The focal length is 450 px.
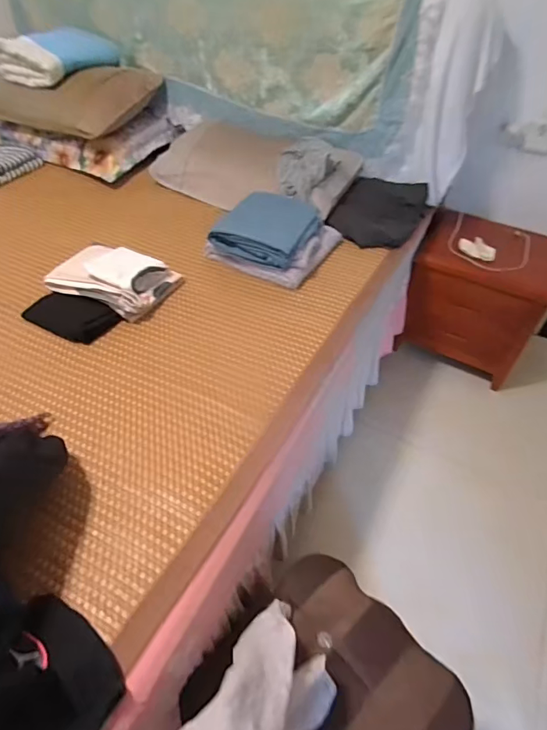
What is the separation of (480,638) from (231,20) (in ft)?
6.80

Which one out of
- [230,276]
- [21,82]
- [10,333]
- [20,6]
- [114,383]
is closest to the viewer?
[114,383]

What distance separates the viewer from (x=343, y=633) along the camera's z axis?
87.3 centimetres

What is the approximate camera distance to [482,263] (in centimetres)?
152.6

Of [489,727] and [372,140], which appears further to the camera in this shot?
[372,140]

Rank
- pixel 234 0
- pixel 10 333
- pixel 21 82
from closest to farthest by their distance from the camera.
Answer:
pixel 10 333, pixel 234 0, pixel 21 82

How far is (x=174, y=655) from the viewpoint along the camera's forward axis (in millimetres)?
694

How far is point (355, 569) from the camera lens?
137.8 centimetres

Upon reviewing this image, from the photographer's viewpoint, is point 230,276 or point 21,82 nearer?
point 230,276

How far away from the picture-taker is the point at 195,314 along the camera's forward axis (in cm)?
119.6

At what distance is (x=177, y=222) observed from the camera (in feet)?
5.00

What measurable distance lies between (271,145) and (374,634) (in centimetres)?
147.0

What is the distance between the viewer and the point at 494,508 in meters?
1.46

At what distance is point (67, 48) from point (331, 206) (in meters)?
1.18

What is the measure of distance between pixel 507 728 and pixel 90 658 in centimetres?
103.1

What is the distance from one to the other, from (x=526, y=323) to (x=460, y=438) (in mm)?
494

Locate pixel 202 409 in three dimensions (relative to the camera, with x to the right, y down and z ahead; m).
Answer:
(-0.156, 0.098, 0.977)

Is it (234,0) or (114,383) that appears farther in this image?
(234,0)

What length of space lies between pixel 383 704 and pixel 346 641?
0.367 feet

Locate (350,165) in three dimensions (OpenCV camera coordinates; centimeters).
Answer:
(26.2, -68.5, 152.7)

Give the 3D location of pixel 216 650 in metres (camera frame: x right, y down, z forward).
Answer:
(-0.109, 0.547, 0.854)

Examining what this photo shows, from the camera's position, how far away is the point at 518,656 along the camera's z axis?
114.1 centimetres

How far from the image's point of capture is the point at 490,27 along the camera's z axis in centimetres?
125.0
